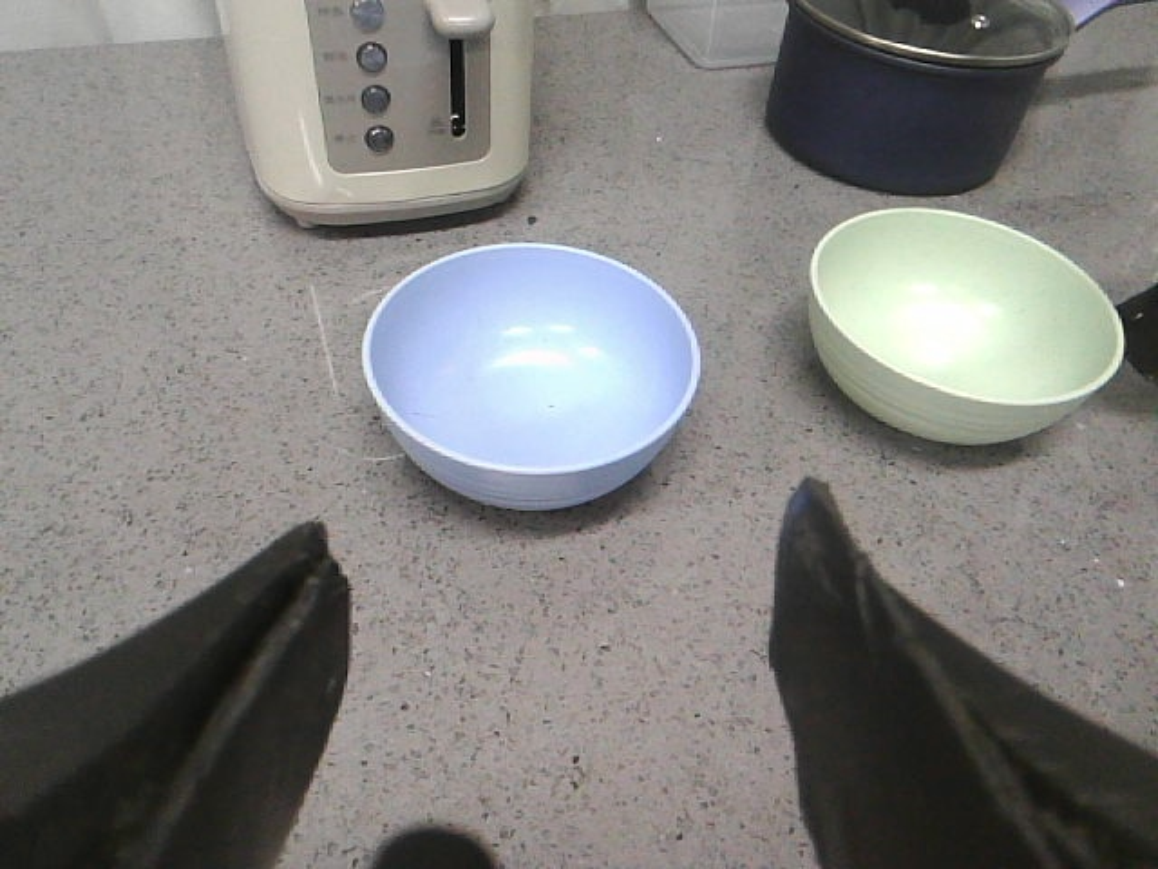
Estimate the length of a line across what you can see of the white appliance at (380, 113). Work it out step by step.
Physical size: about 14.5 cm
Opposite edges: (239, 113), (529, 113)
Size in pixels = 529 - 239 = 290 px
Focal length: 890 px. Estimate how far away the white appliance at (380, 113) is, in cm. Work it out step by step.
Depth = focal length * physical size / size in pixels = 890 * 14.5 / 290 = 44.5 cm
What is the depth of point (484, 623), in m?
0.329
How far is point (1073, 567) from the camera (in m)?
0.364
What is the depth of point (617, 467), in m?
0.322
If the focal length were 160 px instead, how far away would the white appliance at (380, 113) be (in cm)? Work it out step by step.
Depth = focal length * physical size / size in pixels = 160 * 14.5 / 290 = 8.0 cm
